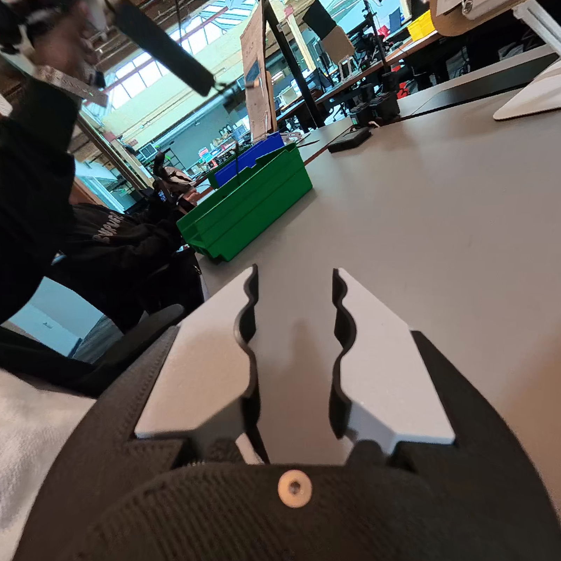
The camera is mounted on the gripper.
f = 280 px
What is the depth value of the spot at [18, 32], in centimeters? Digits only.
43.7

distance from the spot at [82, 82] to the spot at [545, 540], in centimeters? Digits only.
69.0

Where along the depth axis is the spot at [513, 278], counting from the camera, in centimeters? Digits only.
19.6

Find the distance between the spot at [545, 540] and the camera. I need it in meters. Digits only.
0.043

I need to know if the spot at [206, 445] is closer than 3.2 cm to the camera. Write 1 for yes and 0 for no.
0

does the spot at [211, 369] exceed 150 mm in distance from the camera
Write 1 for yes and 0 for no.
0

